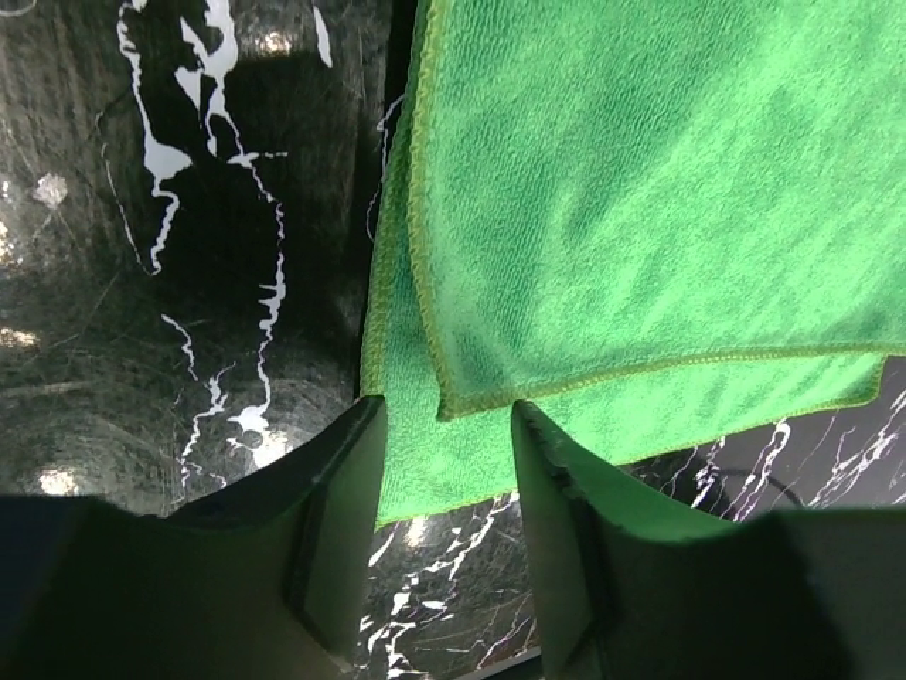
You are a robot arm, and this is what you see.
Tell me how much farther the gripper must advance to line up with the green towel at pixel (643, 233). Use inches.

2.0

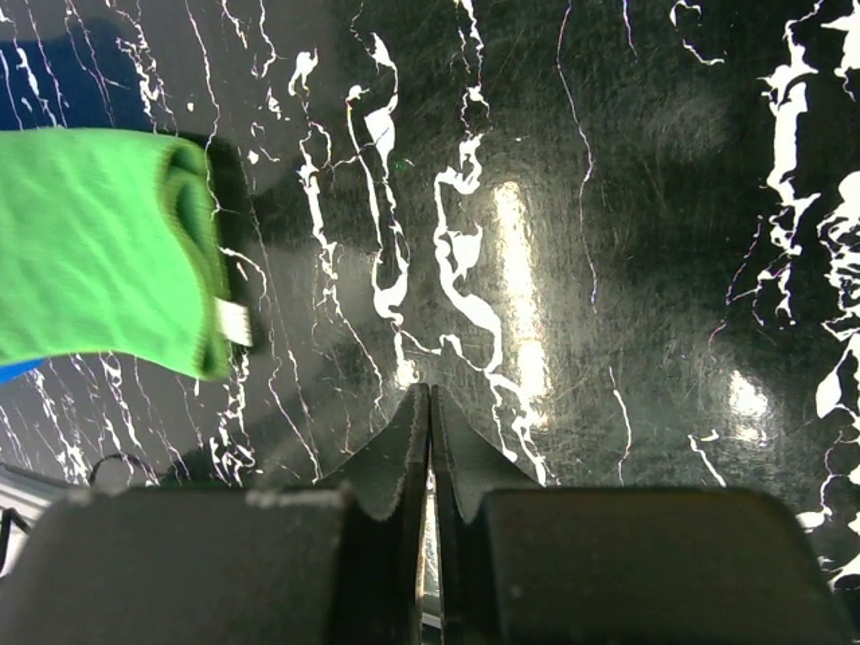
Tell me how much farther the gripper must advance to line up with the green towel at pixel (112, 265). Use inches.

5.5

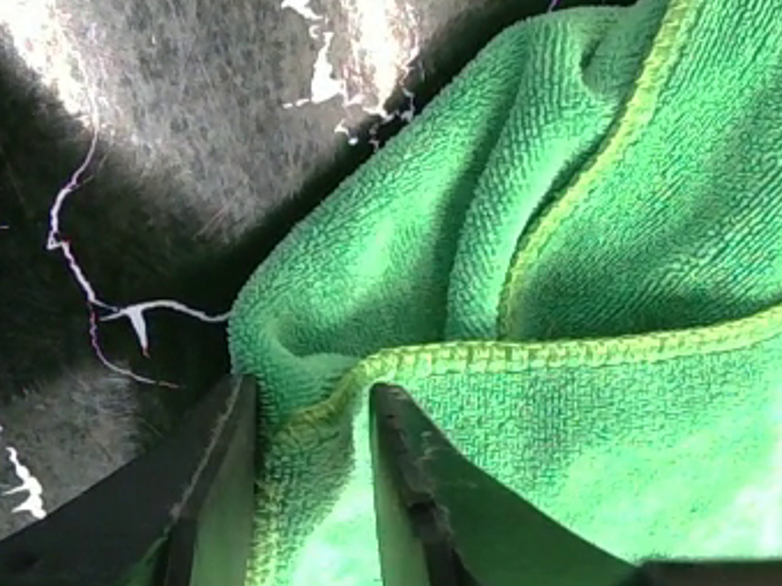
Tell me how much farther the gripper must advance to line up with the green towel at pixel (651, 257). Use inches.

1.3

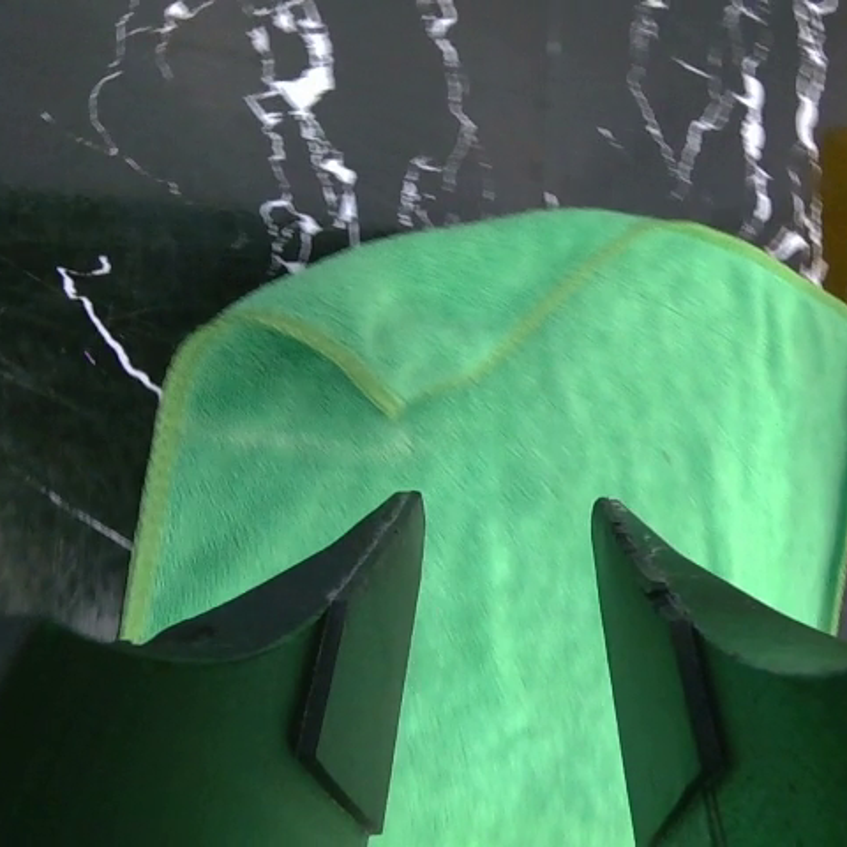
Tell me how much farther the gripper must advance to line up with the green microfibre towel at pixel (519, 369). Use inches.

2.8

